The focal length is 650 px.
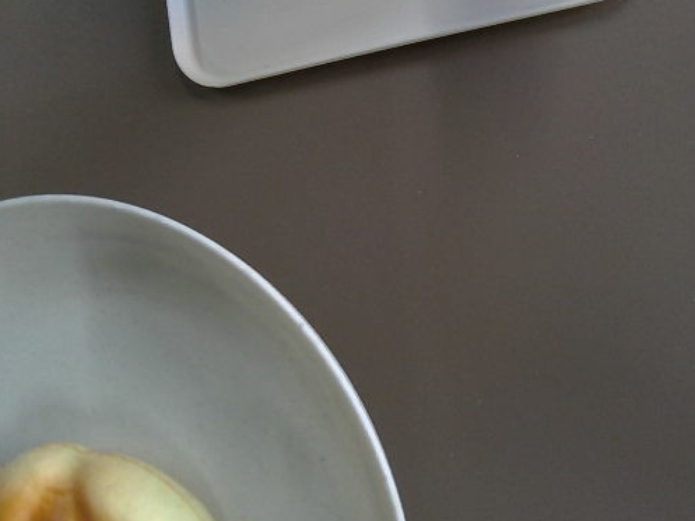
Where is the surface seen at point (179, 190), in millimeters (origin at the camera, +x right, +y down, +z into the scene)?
(-117, -49, 449)

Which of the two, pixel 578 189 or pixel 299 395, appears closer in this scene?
pixel 299 395

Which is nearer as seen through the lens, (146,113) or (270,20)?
(270,20)

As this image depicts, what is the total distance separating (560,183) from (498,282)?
69 mm

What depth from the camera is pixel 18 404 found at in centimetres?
20.4

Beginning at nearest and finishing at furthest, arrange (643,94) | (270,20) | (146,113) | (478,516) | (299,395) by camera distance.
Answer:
(299,395), (643,94), (478,516), (270,20), (146,113)

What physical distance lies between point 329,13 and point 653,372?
0.294m

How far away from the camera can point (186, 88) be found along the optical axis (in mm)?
446

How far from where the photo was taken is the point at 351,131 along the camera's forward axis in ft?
1.357

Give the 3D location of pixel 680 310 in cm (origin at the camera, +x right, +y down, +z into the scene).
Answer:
(18.7, 2.8, 36.2)

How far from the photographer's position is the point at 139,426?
0.646 ft

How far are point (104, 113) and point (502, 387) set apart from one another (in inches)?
13.13

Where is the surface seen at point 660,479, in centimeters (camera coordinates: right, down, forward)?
(17.7, 12.4, 36.7)

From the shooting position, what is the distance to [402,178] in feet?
1.330

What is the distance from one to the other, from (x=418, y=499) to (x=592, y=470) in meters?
0.105

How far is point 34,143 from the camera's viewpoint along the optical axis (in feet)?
1.585

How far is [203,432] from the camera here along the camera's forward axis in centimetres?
19.3

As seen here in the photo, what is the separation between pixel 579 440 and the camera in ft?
1.242

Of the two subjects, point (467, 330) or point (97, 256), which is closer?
point (97, 256)

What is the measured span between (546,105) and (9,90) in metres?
0.391

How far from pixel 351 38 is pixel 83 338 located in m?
0.281

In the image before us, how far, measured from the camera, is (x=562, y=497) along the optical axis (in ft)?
1.252

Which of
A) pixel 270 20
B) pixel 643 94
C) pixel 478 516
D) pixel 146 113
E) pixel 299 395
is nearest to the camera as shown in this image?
pixel 299 395
